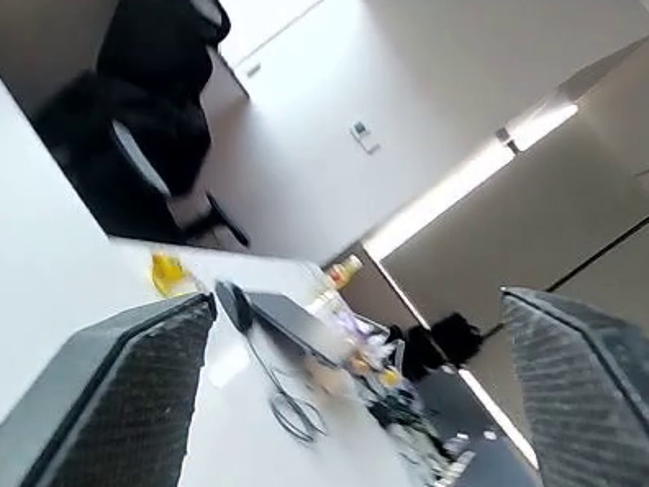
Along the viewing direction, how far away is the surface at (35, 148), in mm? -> 606 millimetres from the camera.
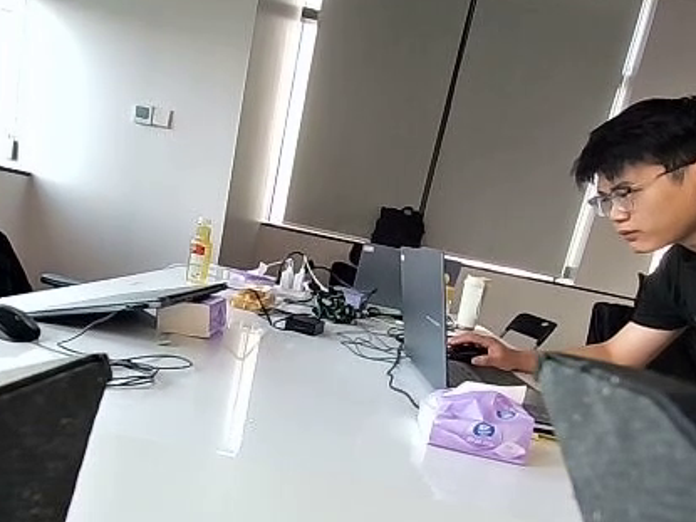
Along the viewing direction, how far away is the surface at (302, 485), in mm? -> 419 millimetres from the camera.
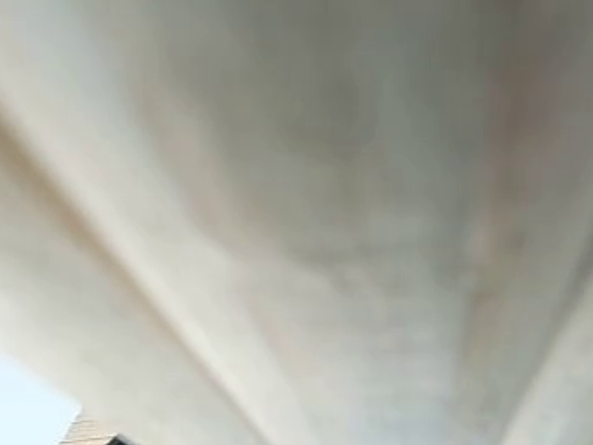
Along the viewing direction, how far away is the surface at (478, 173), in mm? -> 40 millimetres from the camera.
